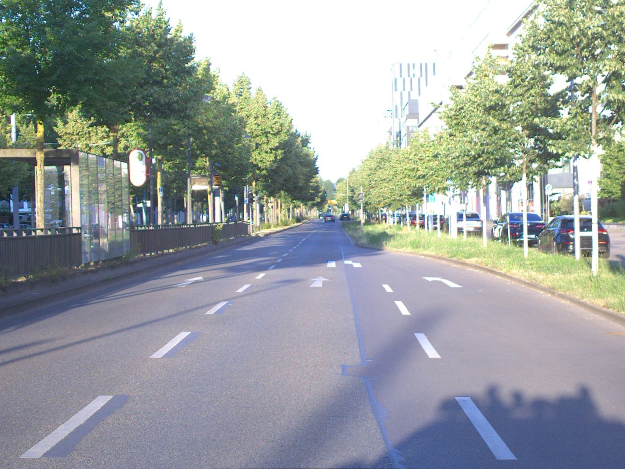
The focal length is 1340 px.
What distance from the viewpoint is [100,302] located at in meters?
22.6

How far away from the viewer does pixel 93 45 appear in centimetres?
2740

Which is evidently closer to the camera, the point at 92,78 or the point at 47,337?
the point at 47,337

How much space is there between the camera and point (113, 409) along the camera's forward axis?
10.5 metres

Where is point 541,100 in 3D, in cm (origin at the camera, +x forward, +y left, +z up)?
(3788, -648, 376)

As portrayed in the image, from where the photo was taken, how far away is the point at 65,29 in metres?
27.3

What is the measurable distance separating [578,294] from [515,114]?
15927mm

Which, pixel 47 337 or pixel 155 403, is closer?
pixel 155 403

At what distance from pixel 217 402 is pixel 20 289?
12.4 metres

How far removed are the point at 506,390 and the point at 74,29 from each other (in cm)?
1785

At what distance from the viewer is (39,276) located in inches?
965

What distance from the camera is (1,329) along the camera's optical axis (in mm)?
17367

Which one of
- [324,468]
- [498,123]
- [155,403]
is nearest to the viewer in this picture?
[324,468]

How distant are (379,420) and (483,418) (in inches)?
30.3

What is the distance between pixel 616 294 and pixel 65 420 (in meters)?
14.4

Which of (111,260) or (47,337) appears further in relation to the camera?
(111,260)

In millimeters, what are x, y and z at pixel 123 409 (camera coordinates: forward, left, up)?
(10457, 1479, -1353)

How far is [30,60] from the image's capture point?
2719 centimetres

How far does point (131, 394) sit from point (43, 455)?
264 cm

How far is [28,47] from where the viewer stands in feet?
89.5

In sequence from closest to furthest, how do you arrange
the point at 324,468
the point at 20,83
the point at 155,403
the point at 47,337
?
the point at 324,468 < the point at 155,403 < the point at 47,337 < the point at 20,83

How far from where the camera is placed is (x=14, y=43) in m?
28.3

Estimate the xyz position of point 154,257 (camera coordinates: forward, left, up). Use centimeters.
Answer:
(3837, 455, -67)
